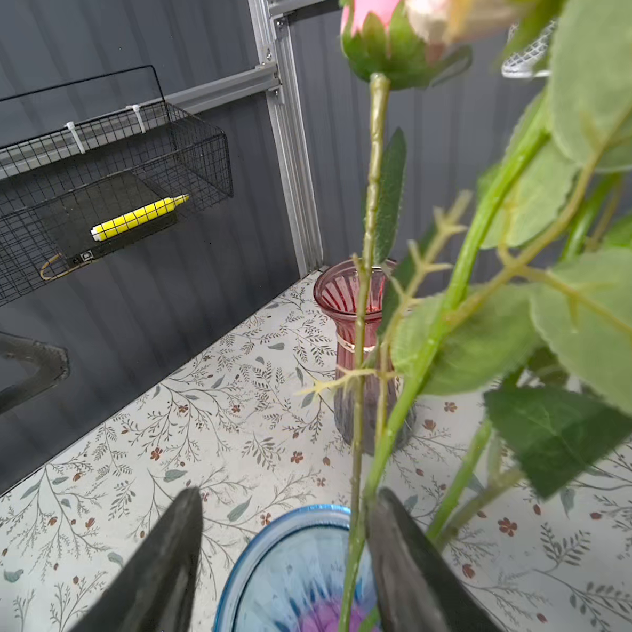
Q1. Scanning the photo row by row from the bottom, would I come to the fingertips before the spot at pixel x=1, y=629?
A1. No.

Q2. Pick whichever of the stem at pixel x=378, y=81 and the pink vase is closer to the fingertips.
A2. The closer one is the stem.

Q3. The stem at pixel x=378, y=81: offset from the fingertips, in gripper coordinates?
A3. Move the gripper 3.6 cm right, 9.7 cm up and 9.3 cm forward.

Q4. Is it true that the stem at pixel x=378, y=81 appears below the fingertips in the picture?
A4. No.

